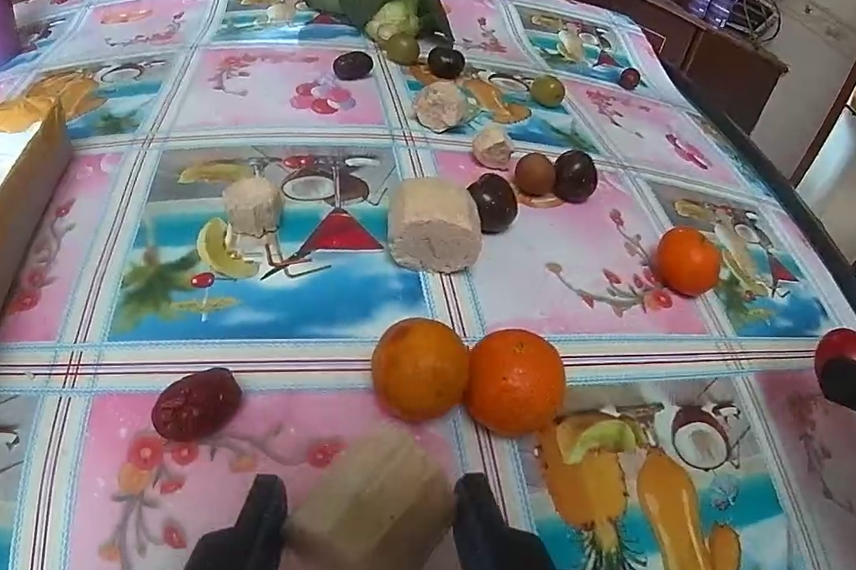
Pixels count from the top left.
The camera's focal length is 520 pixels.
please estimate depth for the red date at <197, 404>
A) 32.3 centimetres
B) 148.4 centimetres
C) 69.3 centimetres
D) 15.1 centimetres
D

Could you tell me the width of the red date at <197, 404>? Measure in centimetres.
2.1 centimetres.

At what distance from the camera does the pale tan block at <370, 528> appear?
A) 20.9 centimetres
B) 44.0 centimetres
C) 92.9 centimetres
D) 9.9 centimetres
D

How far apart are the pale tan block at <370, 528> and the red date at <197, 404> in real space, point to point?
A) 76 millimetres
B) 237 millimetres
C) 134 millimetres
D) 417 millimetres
A

